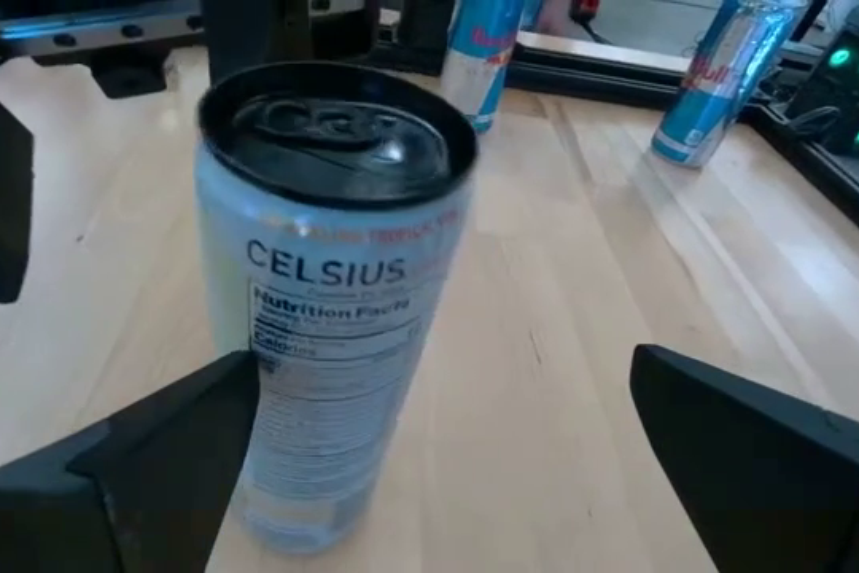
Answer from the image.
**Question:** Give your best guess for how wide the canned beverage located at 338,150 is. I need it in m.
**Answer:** 0.05 m

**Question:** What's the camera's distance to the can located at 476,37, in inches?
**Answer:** 15 in

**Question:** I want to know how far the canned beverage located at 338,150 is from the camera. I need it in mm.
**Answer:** 96 mm

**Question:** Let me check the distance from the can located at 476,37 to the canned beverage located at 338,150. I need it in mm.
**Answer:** 335 mm

